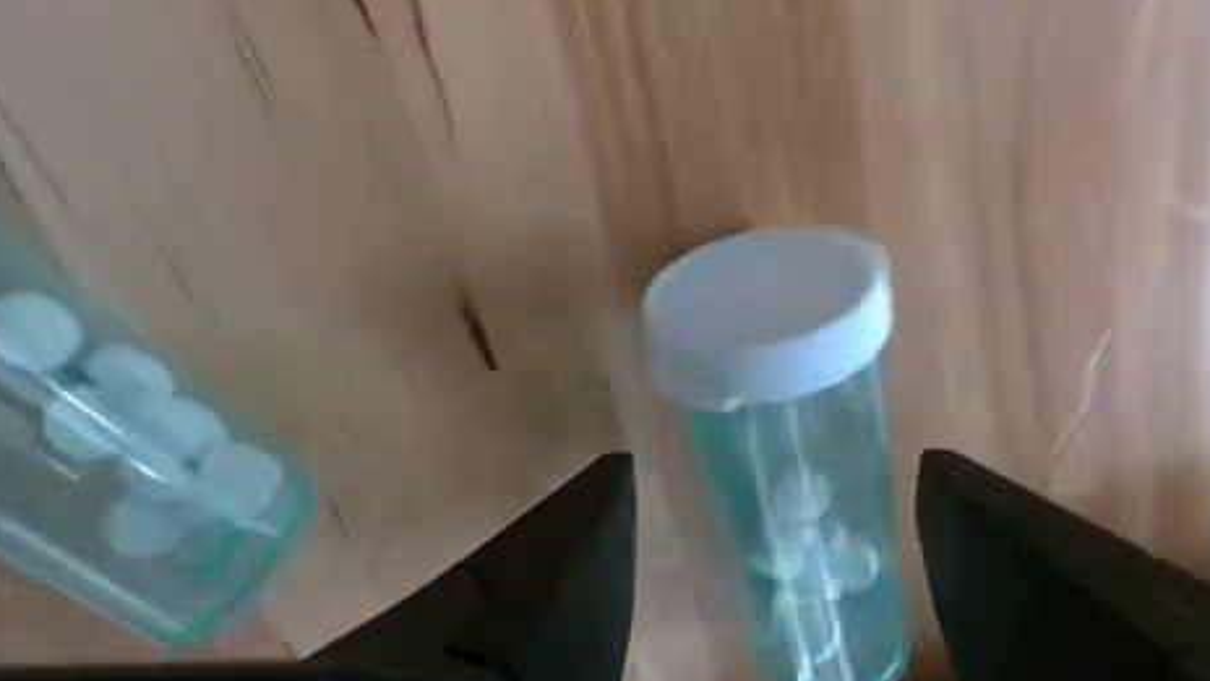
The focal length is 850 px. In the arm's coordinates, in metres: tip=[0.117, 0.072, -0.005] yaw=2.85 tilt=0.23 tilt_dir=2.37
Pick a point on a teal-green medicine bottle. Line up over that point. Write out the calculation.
Teal-green medicine bottle: pixel (801, 575)
Going straight down, the gripper lands at: (792, 479)
Gap right in the image ≈ -0.001 m
Gap up in the image ≈ -0.009 m
Image right, in the arm's axes = (cos(yaw), sin(yaw)) = (cos(2.85), sin(2.85)) = (-0.958, 0.287)
Image up, in the arm's axes = (-sin(yaw), cos(yaw)) = (-0.287, -0.958)
Move = gap right × image right + gap up × image up = -0.001 × (-0.958, 0.287) + (-0.009) × (-0.287, -0.958) = (0.004, 0.008) m
Goal = tip + move = (0.117, 0.072) + (0.004, 0.008) = (0.121, 0.080) m
Length of the move = √(0.004² + 0.008²) = 0.009 m
Lined up before moving (within 0.02 m)? 0.009 < 0.02, so yes
